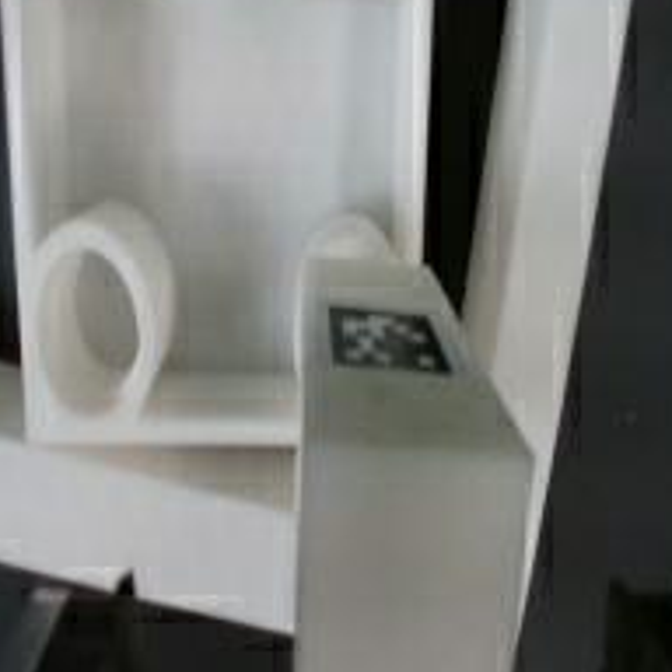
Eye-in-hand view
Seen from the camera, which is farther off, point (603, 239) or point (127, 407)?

point (603, 239)

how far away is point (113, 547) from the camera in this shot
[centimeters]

15.1 centimeters

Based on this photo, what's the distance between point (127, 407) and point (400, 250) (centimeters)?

8.0 centimeters

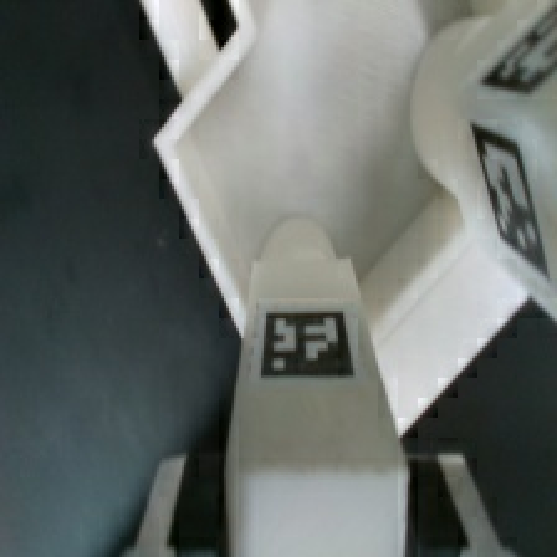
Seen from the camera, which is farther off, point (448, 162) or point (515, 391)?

point (515, 391)

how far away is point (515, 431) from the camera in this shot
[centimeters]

16.9 centimeters

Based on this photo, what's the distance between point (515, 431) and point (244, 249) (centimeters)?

12.4 centimeters

